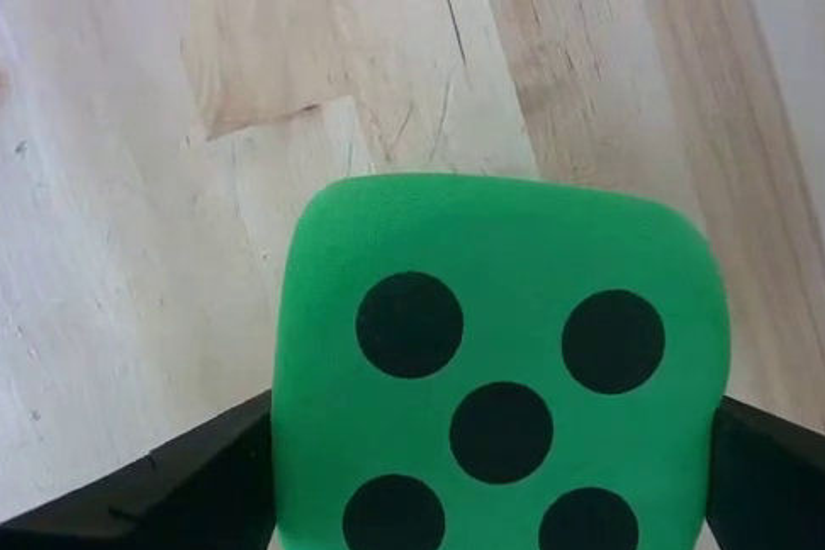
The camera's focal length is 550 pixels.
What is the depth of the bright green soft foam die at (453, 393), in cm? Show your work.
Physical span ≈ 7.2 cm
Edge pixels: (273, 387), (717, 404)
Apparent span = √((717 − 273)² + (404 − 387)²) = 444 px
Distance from the camera = focal length × physical span / apparent span = 550 × 7.2 / 444 = 8.9 cm
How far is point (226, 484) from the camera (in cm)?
7.6
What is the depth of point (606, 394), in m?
0.088
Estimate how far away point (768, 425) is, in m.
0.086
